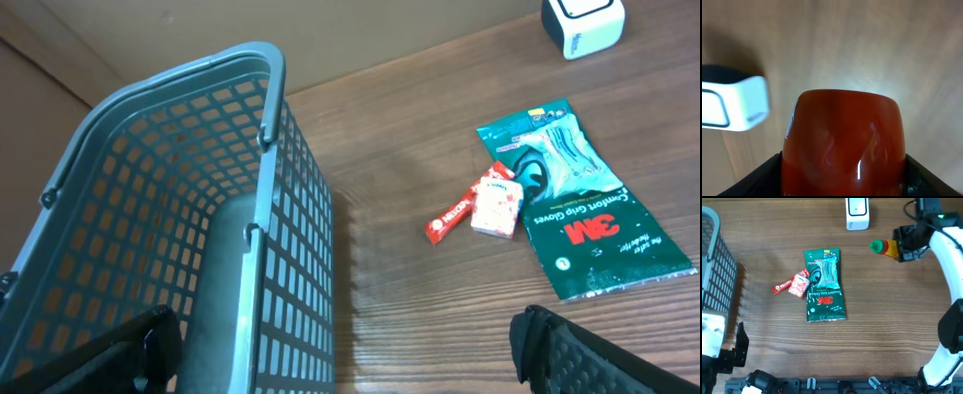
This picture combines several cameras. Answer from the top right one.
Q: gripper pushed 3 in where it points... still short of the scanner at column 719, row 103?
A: Yes.
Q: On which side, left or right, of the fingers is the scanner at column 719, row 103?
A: Left.
